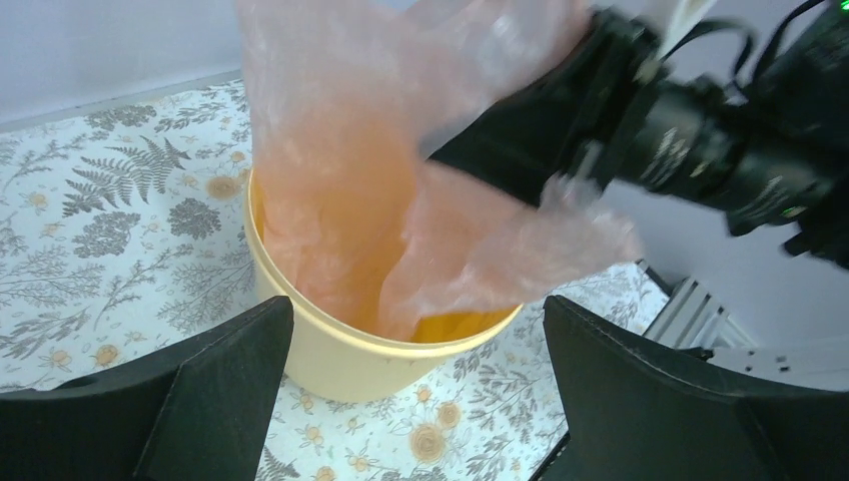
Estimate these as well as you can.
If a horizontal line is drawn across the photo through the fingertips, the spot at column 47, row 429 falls below it.
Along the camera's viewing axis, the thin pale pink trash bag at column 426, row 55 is 23.4 cm out.
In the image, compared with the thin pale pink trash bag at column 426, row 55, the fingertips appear lower.
